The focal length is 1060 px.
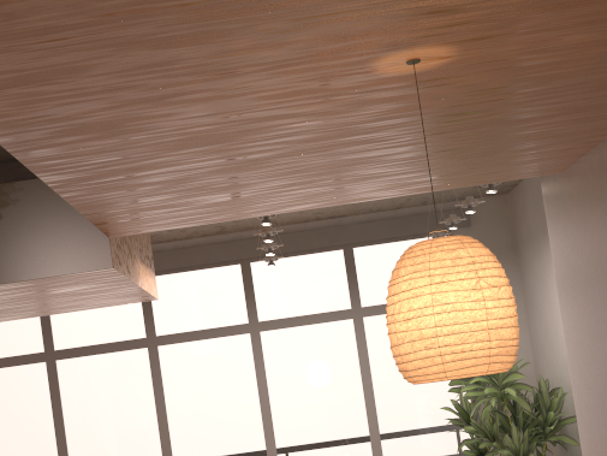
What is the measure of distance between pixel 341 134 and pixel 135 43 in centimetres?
156

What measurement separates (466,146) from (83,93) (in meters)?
2.21

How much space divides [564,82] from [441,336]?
1369 mm

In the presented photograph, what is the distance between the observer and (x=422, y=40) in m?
3.33

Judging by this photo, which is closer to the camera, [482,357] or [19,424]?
[482,357]

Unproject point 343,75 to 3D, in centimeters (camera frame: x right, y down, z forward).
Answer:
(13, -49, 356)

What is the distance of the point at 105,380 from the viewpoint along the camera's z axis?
1027cm

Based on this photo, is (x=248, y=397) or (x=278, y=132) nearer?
(x=278, y=132)

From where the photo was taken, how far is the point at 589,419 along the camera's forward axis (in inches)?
241

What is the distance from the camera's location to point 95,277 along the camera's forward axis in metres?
6.30

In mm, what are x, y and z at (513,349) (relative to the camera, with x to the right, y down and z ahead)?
(648, 376, 3289)

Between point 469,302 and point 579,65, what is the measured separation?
116 cm

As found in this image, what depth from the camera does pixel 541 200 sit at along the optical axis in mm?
9400

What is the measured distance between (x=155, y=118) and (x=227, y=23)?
882 mm

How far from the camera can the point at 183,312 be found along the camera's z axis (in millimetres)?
10392

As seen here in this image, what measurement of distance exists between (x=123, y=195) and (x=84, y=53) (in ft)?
6.58

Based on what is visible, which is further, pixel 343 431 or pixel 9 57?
pixel 343 431

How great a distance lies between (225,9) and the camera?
9.21 ft

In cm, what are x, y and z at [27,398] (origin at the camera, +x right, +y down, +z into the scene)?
(-273, 167, 1024)

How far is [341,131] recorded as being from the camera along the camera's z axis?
434cm

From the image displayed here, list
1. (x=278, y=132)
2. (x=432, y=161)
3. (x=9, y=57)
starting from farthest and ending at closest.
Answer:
(x=432, y=161), (x=278, y=132), (x=9, y=57)

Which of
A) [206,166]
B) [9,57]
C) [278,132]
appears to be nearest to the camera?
[9,57]

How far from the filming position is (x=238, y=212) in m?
5.84
